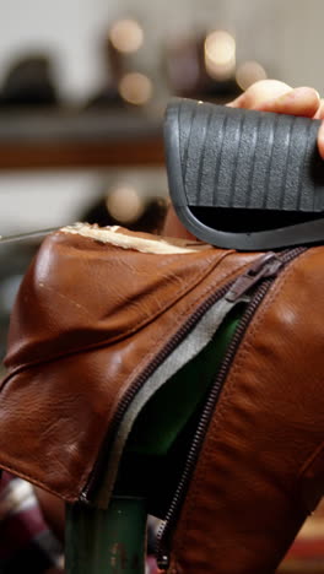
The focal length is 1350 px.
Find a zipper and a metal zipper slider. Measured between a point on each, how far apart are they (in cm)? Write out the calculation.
Zipper: pixel (254, 301), depth ≈ 56.3 cm
Metal zipper slider: pixel (254, 275), depth ≈ 56.6 cm
Offset across the image ≈ 1.1 cm
Depth offset = 56.6 - 56.3 = 0.3 cm
Distance = √(offset across the image² + depth offset²) = √(1.1² + 0.3²) = 1.1 cm
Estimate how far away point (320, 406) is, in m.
0.563
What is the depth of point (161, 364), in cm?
55.8
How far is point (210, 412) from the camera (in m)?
0.562
